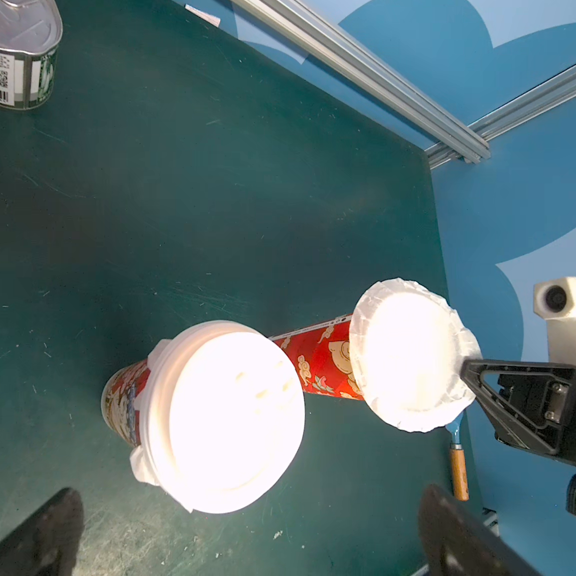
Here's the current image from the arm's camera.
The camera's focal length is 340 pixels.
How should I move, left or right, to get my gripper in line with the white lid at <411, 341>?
Pretty sure it's right.
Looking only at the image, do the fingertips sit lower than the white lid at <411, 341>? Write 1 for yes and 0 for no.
1.
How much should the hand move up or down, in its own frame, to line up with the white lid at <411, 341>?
It's 0.063 metres down in the gripper's frame.
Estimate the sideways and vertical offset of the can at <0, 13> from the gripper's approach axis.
Go 0.174 metres left and 0.149 metres up.
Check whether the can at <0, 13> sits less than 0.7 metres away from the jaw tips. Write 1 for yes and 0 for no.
1
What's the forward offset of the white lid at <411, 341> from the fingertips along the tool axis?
0.165 metres.
